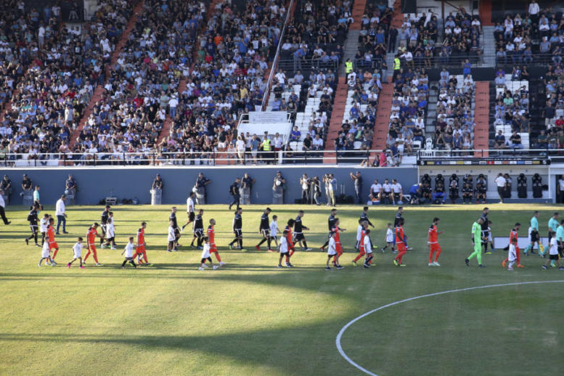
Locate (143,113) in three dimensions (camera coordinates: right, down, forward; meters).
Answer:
(-8.36, -4.49, 48.90)

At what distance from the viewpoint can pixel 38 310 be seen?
22.2 metres

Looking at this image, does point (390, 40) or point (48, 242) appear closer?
point (48, 242)

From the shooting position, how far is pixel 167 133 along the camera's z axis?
48.2m

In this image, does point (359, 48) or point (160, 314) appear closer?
point (160, 314)

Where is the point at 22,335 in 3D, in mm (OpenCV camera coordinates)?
(-6277, 3566, 19800)

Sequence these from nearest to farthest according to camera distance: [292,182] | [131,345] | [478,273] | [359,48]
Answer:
[131,345]
[478,273]
[292,182]
[359,48]

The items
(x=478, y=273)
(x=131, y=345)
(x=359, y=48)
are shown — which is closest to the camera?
(x=131, y=345)

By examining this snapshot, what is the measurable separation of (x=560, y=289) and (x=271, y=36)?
33.6 meters

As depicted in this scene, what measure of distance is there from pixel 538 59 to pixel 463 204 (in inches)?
517

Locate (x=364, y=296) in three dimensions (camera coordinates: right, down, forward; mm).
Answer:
(2340, 3066, 22896)

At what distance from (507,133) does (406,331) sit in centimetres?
2617

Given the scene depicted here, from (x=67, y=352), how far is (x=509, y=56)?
3673cm

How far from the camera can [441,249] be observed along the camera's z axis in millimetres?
29468

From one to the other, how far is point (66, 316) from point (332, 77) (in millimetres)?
30635

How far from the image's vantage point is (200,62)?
52230mm

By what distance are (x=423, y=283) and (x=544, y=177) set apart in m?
19.0

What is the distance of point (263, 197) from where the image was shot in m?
42.4

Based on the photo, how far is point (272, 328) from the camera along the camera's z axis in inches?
779

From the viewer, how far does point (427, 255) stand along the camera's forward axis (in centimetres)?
2853

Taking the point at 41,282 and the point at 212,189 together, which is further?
the point at 212,189

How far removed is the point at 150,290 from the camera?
24.2m

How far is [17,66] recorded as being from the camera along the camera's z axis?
54.3 meters
